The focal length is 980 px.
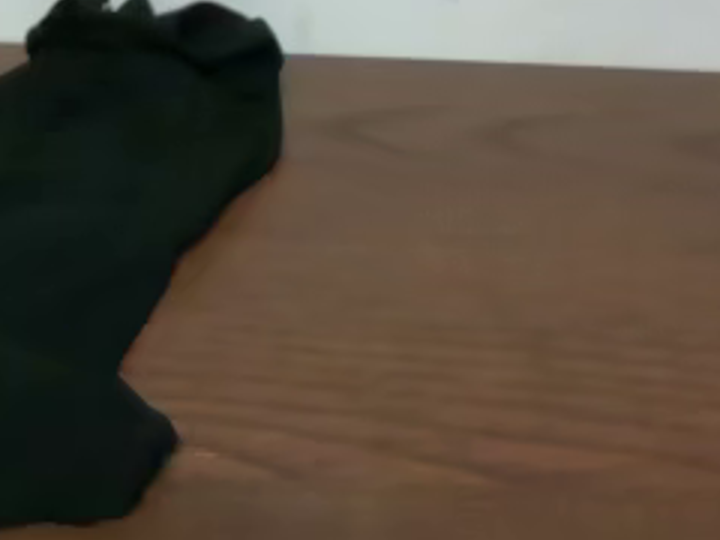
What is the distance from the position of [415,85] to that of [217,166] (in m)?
0.16

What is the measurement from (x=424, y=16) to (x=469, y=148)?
0.13 meters

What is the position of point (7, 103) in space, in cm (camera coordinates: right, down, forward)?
(-18.4, -8.8, 51.6)

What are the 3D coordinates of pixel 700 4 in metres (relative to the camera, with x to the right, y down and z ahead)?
(0.214, -0.166, 0.588)

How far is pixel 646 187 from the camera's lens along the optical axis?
0.49 meters

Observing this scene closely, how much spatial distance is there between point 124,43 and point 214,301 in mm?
192

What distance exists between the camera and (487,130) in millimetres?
536

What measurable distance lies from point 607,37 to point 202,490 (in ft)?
1.35

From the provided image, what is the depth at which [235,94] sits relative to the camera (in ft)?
1.69

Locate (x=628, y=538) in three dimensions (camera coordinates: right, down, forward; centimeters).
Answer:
(8.5, 8.5, 31.1)

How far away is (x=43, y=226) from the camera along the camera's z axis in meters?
0.42

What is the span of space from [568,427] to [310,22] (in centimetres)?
34.9

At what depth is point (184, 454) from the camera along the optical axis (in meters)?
0.34

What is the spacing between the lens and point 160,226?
42.9cm

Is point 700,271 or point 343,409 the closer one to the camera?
point 343,409

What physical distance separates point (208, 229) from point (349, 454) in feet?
0.49

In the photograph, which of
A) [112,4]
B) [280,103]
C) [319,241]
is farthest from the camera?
[112,4]

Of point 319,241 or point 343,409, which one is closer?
point 343,409

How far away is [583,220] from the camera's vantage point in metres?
0.47

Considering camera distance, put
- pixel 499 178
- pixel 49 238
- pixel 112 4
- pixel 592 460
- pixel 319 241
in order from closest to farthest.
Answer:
pixel 592 460, pixel 49 238, pixel 319 241, pixel 499 178, pixel 112 4

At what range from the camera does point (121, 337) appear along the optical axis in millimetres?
380

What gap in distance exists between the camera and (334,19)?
0.60 meters

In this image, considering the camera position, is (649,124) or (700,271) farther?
(649,124)
